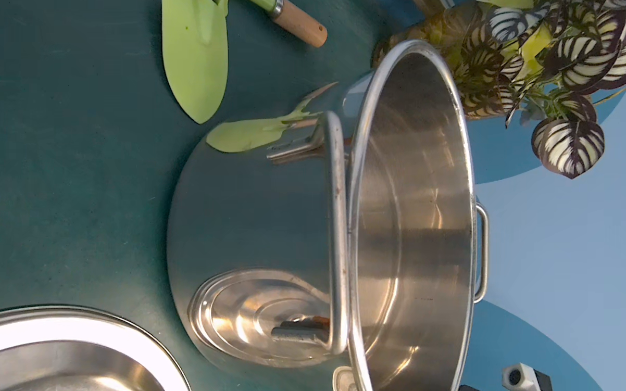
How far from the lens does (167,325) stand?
0.263 metres

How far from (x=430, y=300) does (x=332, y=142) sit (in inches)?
10.31

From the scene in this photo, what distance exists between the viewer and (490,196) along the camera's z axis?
0.750m

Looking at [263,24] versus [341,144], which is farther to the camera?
[263,24]

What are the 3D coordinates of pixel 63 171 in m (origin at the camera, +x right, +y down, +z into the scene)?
(-0.165, -0.015, 0.205)

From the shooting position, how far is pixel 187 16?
0.282m

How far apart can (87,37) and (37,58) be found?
1.52 inches

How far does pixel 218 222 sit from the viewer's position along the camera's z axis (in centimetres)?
22.3

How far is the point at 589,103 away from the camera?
44.9 cm

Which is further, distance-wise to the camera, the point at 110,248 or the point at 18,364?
the point at 110,248

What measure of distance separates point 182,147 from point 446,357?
28.1 centimetres

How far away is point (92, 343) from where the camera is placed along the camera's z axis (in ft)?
0.684

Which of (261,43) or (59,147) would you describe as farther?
(261,43)

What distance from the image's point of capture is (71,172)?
0.687 ft

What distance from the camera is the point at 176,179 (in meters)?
0.277

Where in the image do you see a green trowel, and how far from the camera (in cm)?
[195, 49], 29.0 cm

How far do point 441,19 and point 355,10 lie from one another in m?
0.115

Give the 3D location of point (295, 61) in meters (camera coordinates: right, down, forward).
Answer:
(-0.025, -0.145, 0.419)
